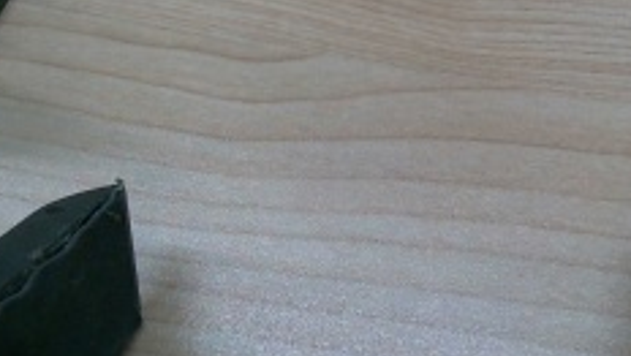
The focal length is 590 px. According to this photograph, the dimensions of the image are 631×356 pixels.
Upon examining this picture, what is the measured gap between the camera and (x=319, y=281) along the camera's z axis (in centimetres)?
10.1

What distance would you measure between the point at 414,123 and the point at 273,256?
37 millimetres

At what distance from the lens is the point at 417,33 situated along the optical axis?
12.4 cm

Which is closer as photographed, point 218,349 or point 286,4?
point 218,349

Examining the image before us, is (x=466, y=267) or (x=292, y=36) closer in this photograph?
(x=466, y=267)

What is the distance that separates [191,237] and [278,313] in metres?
0.021

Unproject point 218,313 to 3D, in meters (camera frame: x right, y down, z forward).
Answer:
(-0.016, 0.023, 0.100)

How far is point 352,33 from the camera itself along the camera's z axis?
125mm

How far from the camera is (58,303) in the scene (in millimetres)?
68

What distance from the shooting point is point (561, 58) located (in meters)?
0.119

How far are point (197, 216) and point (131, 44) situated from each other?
0.140ft

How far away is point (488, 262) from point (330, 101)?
4.3cm

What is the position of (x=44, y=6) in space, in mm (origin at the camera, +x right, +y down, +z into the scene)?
(-59, -37, 132)

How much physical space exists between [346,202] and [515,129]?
36 mm

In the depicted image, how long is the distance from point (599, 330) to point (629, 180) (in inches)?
1.18

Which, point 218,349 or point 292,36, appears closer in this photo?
point 218,349

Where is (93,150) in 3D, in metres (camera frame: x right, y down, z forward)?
(-0.042, -0.005, 0.115)

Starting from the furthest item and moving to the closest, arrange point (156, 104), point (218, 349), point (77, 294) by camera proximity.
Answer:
point (156, 104) > point (218, 349) > point (77, 294)

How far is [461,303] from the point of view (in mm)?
98

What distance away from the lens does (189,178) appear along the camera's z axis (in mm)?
112

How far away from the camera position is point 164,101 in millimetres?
119

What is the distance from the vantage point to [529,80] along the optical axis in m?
0.117

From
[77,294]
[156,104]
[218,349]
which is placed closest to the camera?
[77,294]
